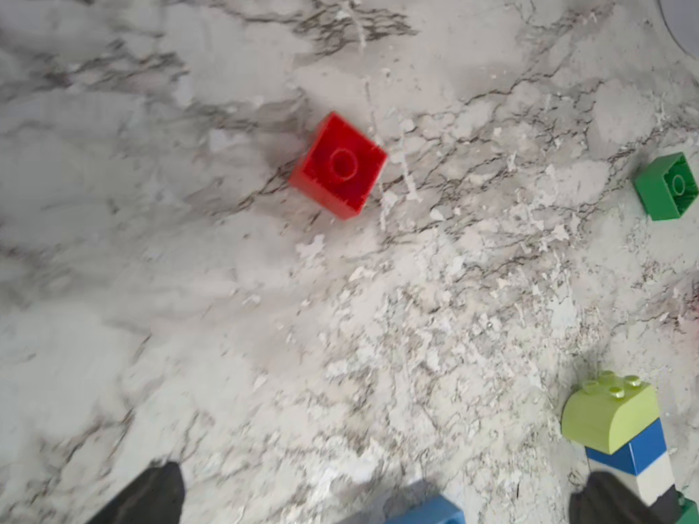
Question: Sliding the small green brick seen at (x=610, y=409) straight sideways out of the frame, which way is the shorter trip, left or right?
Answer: right

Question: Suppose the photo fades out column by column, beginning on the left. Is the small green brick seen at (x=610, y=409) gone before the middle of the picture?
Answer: no

